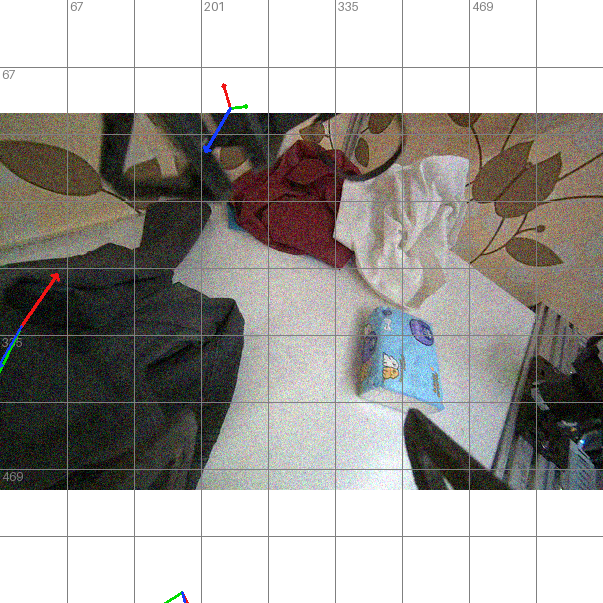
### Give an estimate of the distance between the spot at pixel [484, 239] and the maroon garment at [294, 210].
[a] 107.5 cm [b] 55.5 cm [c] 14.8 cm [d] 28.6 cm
b

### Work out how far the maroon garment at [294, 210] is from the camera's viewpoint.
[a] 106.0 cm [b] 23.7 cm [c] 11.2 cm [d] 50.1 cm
d

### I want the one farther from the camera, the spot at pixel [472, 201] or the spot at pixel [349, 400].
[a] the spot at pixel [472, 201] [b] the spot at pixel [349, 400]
a

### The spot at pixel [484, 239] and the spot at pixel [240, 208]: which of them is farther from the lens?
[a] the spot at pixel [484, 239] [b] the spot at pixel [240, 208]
a

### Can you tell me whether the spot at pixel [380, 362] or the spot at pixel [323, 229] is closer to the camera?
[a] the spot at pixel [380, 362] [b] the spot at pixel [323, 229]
a

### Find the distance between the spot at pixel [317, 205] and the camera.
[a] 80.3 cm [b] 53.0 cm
b

